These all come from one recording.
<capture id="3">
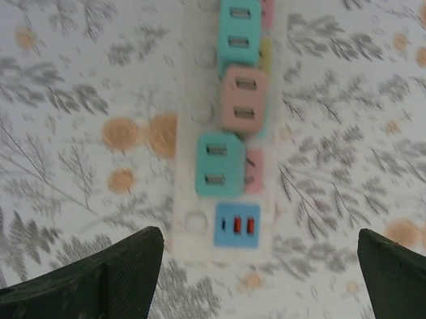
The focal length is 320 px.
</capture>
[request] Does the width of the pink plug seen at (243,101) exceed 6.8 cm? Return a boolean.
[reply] False
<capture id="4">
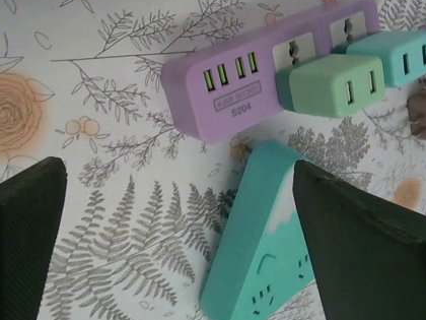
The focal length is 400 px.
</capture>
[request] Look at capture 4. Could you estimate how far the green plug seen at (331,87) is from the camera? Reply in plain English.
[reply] The scene depth at the green plug seen at (331,87) is 20.6 cm.
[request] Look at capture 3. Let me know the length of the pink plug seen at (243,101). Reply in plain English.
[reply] The longest side of the pink plug seen at (243,101) is approximately 4.1 cm.
